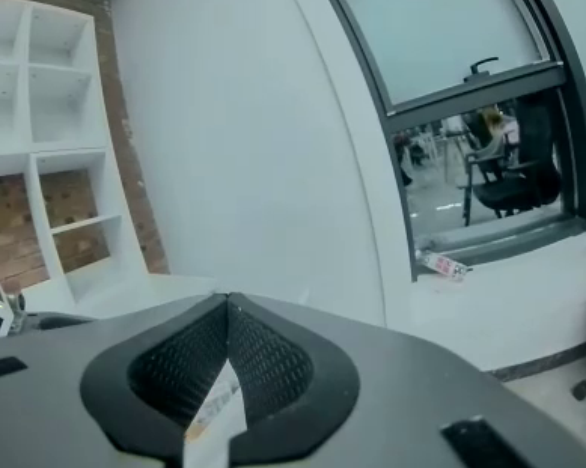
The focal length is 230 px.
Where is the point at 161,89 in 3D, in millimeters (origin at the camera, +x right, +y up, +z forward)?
(-568, 635, 762)

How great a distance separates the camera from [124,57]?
2.486 feet

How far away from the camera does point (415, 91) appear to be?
785 mm

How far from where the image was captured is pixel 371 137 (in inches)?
24.60

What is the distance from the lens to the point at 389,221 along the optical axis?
69.3 cm

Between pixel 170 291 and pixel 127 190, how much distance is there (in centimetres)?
66.6

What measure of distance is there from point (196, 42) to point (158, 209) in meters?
0.811

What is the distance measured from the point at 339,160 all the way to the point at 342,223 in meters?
0.200

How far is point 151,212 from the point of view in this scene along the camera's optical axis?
3.411ft

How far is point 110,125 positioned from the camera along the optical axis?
2.643 ft

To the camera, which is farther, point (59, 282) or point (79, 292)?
point (79, 292)

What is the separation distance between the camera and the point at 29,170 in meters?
0.378

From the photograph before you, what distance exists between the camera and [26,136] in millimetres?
329

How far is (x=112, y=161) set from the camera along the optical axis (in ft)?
1.999

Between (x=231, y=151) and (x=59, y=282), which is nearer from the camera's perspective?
(x=59, y=282)

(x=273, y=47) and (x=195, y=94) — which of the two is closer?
(x=273, y=47)

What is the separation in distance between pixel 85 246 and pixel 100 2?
4.831 ft

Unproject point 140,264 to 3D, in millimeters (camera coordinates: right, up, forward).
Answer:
(-538, -134, 721)

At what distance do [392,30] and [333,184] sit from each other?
0.723 metres

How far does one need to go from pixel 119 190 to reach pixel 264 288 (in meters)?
0.674

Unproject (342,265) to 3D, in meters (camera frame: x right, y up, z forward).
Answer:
(0.167, -0.107, 0.799)
